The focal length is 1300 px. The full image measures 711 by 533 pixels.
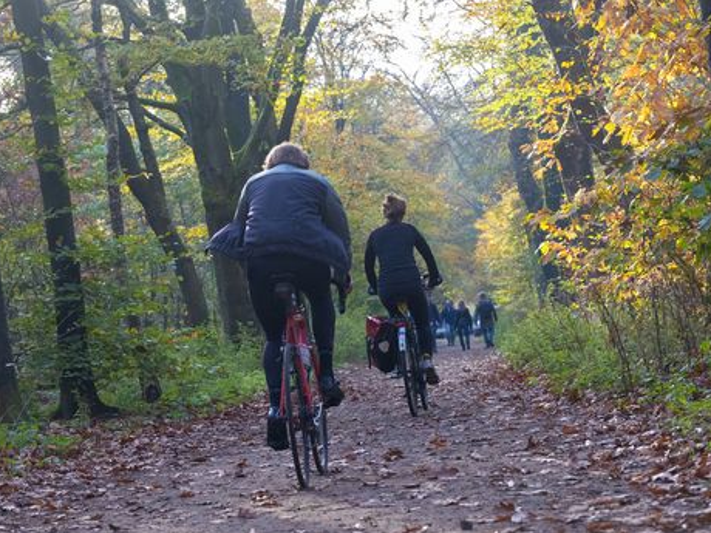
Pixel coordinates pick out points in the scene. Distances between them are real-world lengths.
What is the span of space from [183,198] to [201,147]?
44.1 feet

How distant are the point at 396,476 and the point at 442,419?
148 inches

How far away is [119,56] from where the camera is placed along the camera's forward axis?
61.9 feet

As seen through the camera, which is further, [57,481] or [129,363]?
[129,363]

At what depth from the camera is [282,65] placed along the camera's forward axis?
2068cm

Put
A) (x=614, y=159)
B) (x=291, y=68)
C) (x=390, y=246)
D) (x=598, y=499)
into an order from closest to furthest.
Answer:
(x=598, y=499), (x=614, y=159), (x=390, y=246), (x=291, y=68)

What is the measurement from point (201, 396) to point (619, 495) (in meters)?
9.90

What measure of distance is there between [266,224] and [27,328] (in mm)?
7267

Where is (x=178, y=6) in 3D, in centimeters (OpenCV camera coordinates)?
(-347, -511, 2530)

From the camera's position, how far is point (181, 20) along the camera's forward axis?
22801 mm

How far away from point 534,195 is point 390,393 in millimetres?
13509

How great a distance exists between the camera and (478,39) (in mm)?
22447

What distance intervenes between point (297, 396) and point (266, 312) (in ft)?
1.82

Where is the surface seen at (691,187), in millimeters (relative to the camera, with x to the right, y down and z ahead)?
(2080, -491, 8378)

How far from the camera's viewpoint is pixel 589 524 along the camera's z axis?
574 cm

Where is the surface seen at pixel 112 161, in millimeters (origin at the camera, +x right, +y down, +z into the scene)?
(-3184, -1381, 16794)

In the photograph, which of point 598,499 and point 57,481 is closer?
point 598,499

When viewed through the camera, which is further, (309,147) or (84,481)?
(309,147)

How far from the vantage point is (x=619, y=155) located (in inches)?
370

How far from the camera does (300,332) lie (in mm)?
7955

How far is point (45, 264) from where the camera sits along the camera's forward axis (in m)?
14.5

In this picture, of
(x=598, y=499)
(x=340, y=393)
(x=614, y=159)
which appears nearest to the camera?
(x=598, y=499)

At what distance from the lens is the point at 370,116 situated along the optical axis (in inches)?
1490
